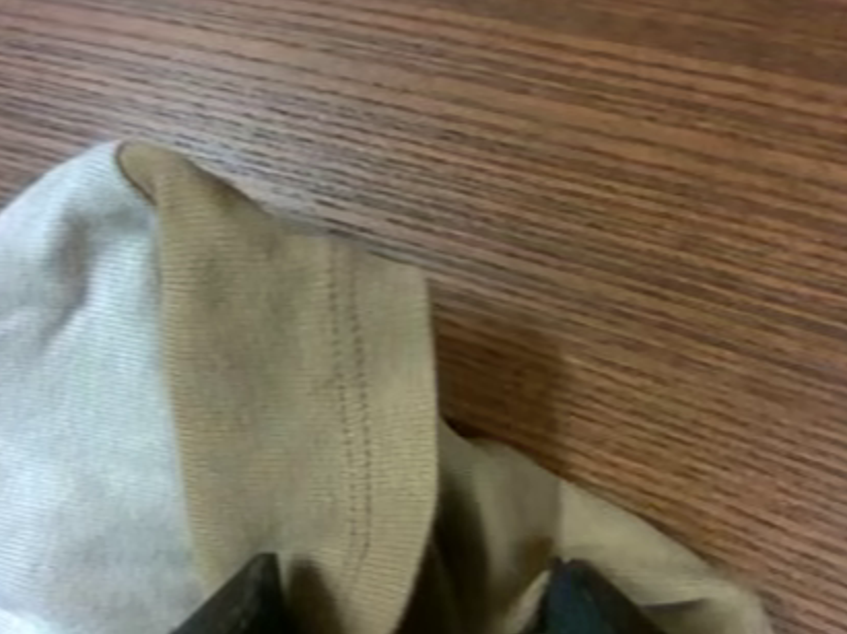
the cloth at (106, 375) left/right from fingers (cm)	left: 5.4
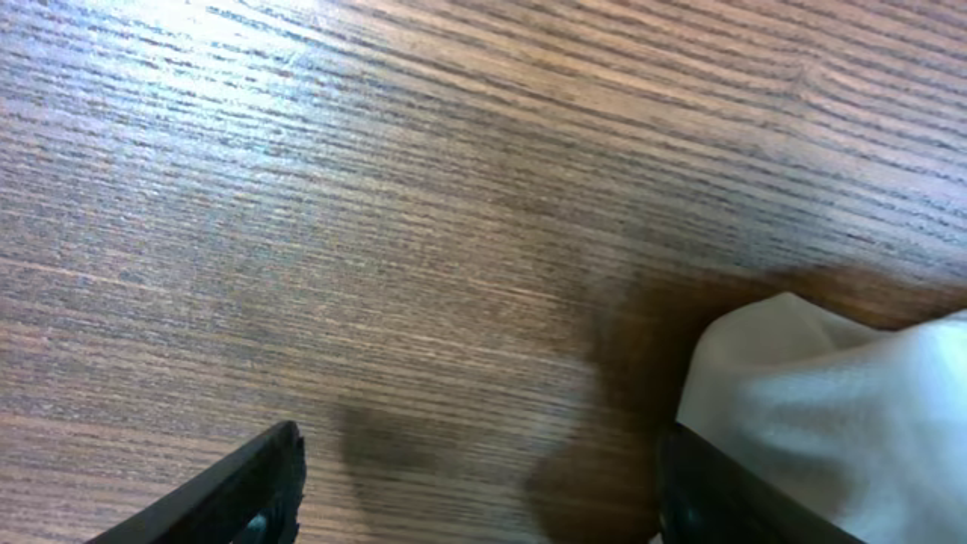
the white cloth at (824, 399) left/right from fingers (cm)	right: 8.2
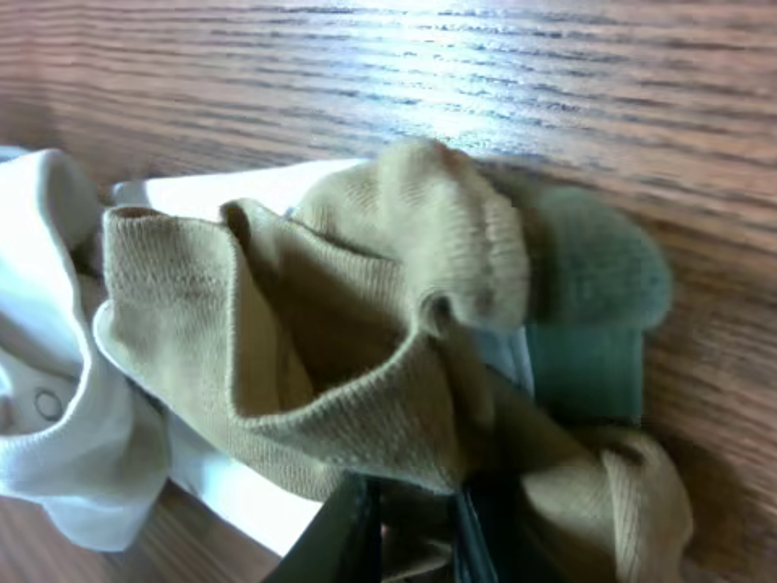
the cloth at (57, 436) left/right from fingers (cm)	left: 8.7
